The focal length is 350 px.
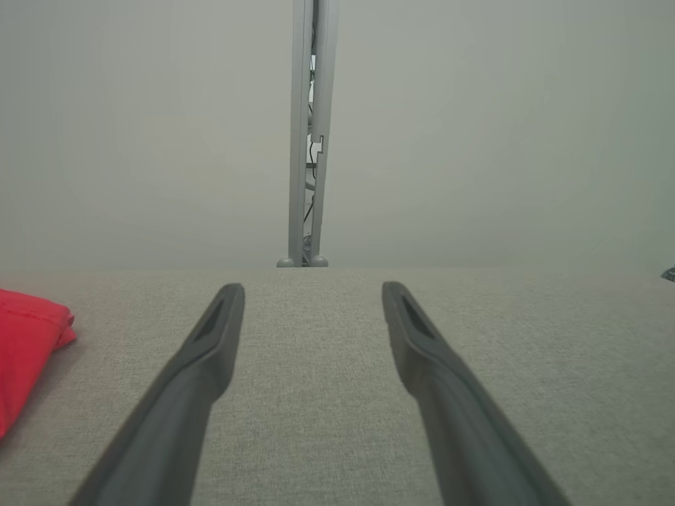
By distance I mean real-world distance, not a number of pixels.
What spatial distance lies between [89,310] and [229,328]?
32.6 centimetres

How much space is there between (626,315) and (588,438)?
0.839ft

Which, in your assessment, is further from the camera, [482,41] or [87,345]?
[482,41]

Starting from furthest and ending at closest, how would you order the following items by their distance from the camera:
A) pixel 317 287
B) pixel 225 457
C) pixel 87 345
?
pixel 317 287
pixel 87 345
pixel 225 457

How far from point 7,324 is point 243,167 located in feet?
1.57

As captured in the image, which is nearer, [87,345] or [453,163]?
[87,345]

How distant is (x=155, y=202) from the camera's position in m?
0.65

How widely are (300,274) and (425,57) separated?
481 mm

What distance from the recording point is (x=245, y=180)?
0.67 m

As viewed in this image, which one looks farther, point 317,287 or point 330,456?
point 317,287

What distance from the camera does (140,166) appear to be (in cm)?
61.9

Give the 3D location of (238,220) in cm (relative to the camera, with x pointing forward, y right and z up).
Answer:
(69.6, -20.2, 6.6)

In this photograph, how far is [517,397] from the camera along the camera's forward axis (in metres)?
0.27

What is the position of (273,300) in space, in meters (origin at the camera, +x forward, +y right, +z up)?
(0.371, -0.069, -0.051)

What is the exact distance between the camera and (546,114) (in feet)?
2.37

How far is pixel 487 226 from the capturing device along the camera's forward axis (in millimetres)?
815

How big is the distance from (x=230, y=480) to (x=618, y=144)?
38.06 inches

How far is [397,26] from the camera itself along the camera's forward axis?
60.8 centimetres

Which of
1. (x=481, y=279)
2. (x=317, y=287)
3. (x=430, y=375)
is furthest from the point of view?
(x=481, y=279)

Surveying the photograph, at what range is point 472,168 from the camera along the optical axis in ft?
2.45

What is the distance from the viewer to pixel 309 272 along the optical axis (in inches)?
17.92

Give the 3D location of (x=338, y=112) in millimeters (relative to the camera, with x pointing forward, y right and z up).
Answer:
(654, 1, 265)

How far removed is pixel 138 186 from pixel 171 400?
680 millimetres
